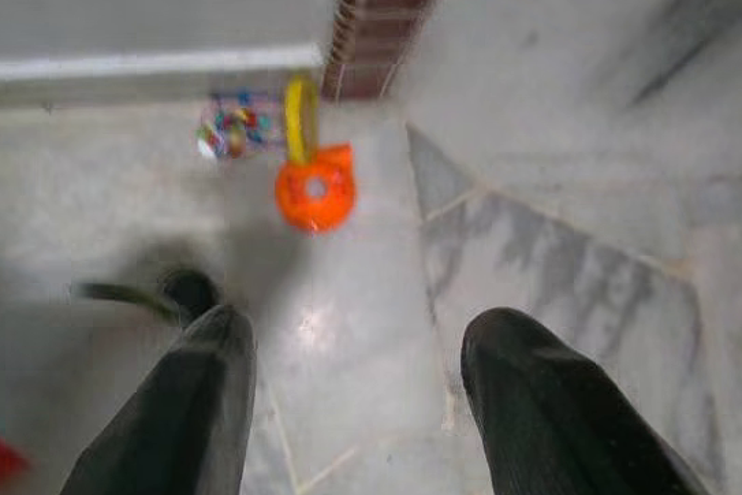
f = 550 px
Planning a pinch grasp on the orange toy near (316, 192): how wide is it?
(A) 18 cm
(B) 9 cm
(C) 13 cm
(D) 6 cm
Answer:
(B)
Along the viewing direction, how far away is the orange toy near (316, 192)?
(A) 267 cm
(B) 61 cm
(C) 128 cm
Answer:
(B)
